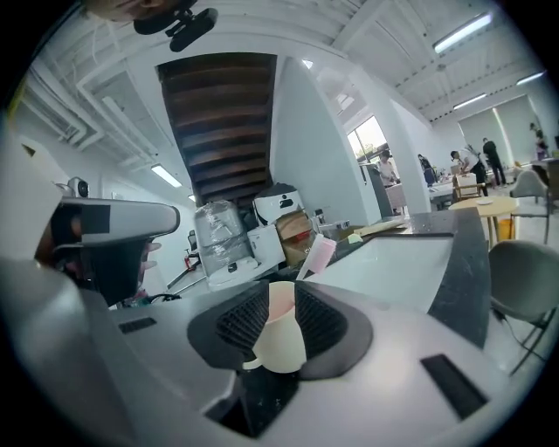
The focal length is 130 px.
What distance separates pixel [242, 240] from the camera?
1.40 m
How far would I have to move to get from pixel [387, 207] to pixel [255, 136] in a straight line?
2.06 m
Of pixel [255, 136] and pixel [230, 233], which has the smaller depth?
pixel [230, 233]
Tell me if pixel [273, 110] is nearer to the camera than 2.9 m. Reply YES or NO.
YES
When you look at this photo, can you tell me which of the two, pixel [387, 207] or pixel [366, 192], is positioned farther away from the camera that took it?
pixel [387, 207]
Estimate depth: pixel [260, 212].
1.52 m
Estimate the true distance between pixel [366, 192] and pixel [273, 110].
1.65 m
Estimate the distance that separates pixel [242, 240] and pixel [230, 233].
0.15 m
